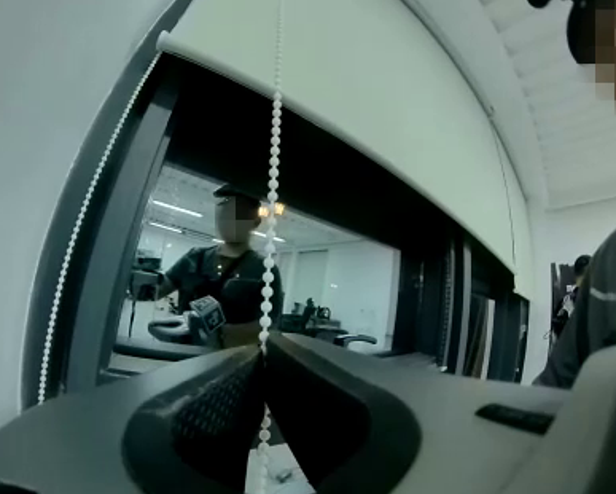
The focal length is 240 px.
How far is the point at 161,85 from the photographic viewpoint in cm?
22.8

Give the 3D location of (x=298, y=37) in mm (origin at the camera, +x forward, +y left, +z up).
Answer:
(287, 1, 313)

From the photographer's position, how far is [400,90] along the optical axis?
455 millimetres

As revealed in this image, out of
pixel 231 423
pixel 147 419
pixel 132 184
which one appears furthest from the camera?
pixel 132 184

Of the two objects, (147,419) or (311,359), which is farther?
(311,359)

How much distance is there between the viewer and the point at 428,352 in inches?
26.81

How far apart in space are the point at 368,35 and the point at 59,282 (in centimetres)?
68.5

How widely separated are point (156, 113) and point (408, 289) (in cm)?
80.2

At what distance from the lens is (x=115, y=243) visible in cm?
19.8

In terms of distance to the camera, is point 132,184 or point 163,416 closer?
point 163,416

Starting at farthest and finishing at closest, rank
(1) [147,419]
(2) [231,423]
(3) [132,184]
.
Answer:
(3) [132,184], (2) [231,423], (1) [147,419]

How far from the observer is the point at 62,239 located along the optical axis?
150mm

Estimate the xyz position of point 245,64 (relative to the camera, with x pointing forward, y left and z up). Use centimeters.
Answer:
(22.8, 6.5, 21.4)

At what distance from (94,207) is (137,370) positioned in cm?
19.6

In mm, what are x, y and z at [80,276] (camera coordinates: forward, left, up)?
(170, 219, -35)

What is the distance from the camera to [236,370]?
0.266 ft

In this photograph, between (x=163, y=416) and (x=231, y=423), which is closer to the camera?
(x=163, y=416)

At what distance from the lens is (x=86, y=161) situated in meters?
0.160

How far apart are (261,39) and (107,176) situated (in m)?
0.260

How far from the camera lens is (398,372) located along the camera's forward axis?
75mm

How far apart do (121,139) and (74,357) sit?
24.2 centimetres

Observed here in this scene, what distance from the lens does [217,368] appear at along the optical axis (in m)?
0.075

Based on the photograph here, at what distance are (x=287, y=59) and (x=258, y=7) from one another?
0.107 m
